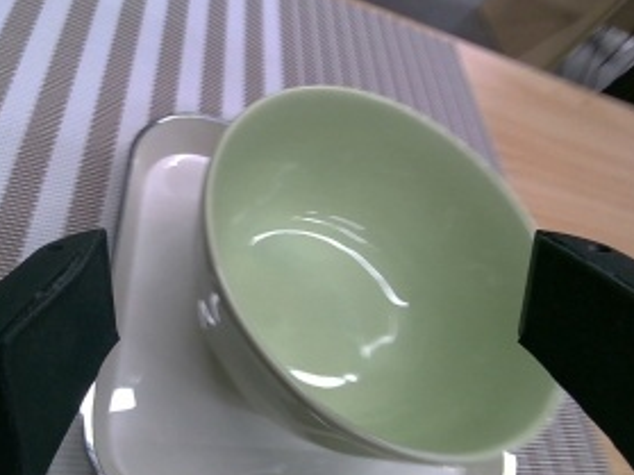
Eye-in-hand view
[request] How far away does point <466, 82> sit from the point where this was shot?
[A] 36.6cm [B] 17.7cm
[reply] A
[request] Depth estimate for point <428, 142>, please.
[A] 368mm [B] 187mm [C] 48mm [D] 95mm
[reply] B
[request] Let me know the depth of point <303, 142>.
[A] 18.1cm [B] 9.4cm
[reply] A
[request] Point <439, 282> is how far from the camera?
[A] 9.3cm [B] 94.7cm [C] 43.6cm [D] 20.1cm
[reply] D
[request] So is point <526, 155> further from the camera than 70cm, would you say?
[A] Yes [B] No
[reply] B
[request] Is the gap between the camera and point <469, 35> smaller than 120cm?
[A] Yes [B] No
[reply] B
